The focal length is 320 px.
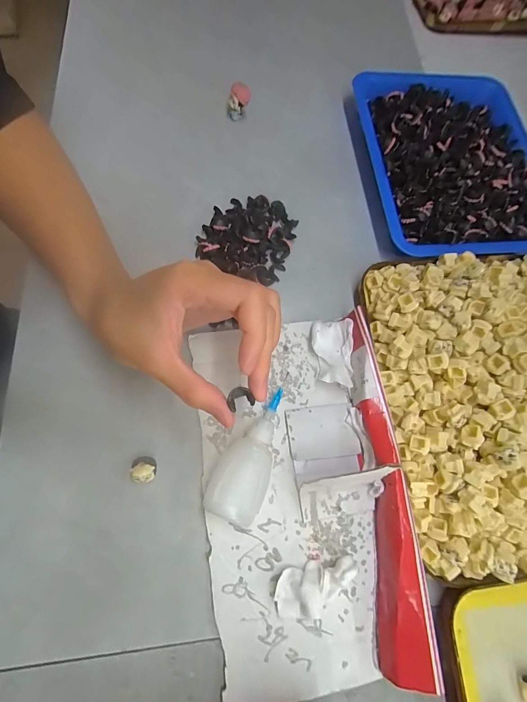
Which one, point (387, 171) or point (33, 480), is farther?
point (387, 171)

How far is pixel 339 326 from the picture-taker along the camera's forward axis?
259 mm

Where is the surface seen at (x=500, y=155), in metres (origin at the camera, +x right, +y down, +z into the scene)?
(0.218, -0.181, 0.299)

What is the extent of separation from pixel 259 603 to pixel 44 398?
201 millimetres

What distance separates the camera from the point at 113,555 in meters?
0.208

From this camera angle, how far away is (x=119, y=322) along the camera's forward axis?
18.3 cm

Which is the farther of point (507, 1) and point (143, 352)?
point (507, 1)

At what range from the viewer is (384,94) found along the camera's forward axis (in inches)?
13.11

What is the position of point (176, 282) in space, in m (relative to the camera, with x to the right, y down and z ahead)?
(-0.045, -0.036, 0.168)

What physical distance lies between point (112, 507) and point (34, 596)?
0.204 feet

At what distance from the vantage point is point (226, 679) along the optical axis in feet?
0.628

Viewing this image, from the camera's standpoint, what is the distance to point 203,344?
25.2 centimetres

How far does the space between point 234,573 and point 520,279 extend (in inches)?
12.72

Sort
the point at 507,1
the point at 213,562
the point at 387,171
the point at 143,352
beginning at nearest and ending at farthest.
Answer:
1. the point at 143,352
2. the point at 213,562
3. the point at 387,171
4. the point at 507,1

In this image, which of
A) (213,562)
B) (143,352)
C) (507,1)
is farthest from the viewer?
(507,1)

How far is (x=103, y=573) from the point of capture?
20.4 centimetres

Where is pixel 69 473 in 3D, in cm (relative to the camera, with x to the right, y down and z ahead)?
(-13.3, 8.4, 22.3)

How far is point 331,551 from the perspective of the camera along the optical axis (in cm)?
21.9

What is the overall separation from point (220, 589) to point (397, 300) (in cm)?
23.7

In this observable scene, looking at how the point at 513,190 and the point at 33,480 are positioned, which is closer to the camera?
the point at 33,480

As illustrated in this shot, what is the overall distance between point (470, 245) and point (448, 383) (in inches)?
5.00

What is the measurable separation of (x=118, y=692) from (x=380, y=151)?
0.441 meters

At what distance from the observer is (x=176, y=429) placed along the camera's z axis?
0.235 metres
